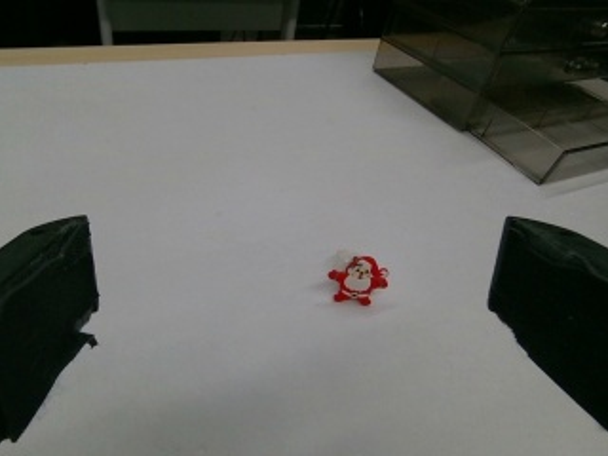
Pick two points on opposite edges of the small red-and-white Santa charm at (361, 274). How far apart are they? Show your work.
Actual size ≈ 2.7 cm
Opposite edges: (336, 300), (375, 261)
Size in the image = √((375 - 336)² + (300 - 261)²) = 55 px
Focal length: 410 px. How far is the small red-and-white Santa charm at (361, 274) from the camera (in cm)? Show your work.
Depth = focal length × actual size / size in the image = 410 × 2.7 / 55 = 20.1 cm
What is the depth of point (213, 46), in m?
0.460
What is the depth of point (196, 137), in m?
0.297
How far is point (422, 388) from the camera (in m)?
0.173
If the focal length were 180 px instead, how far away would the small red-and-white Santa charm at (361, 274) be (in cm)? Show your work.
Depth = focal length × actual size / size in the image = 180 × 2.7 / 55 = 8.8 cm
